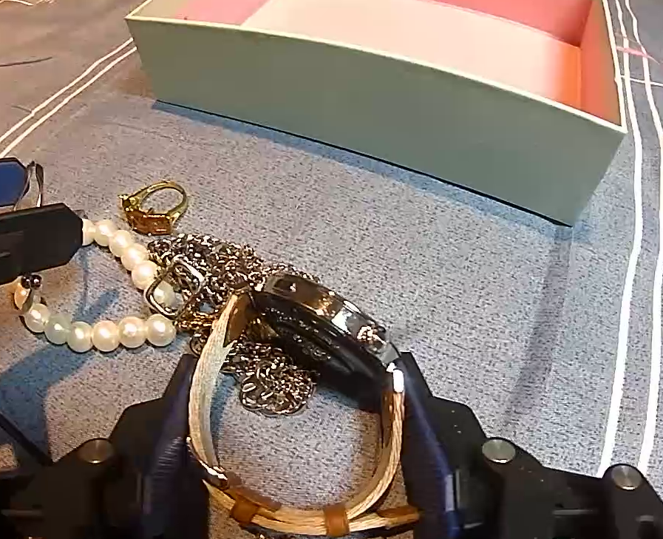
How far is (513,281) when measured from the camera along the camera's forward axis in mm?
144

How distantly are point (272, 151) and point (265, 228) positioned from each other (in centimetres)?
3.9

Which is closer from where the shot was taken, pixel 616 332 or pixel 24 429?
pixel 24 429

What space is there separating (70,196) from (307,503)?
15.0cm

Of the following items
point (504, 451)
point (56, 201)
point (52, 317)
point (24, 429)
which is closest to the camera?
point (504, 451)

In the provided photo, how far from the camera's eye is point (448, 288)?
0.143 metres

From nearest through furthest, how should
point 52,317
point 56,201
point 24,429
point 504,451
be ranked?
point 504,451, point 24,429, point 52,317, point 56,201

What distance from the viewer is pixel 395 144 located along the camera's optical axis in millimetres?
163

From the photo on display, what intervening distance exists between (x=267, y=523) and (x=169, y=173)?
0.444 feet

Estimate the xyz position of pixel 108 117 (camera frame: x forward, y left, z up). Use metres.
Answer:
(0.196, 0.110, 0.075)

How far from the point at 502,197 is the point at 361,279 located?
6.4cm

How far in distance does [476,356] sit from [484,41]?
0.591 ft

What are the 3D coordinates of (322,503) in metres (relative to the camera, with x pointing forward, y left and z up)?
(0.108, 0.001, -0.061)

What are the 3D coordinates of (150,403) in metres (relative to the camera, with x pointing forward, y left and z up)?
(0.092, 0.040, -0.030)

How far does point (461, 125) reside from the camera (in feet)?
0.467

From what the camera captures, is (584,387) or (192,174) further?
(192,174)

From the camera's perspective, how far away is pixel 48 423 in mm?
113

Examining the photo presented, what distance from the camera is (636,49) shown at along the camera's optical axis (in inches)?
8.70

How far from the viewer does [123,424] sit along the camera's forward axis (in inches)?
3.33

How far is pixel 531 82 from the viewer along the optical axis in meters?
0.201

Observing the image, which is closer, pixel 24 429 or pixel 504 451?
pixel 504 451

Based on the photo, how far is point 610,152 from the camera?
0.121 meters

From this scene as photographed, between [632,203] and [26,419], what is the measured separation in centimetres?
23.7
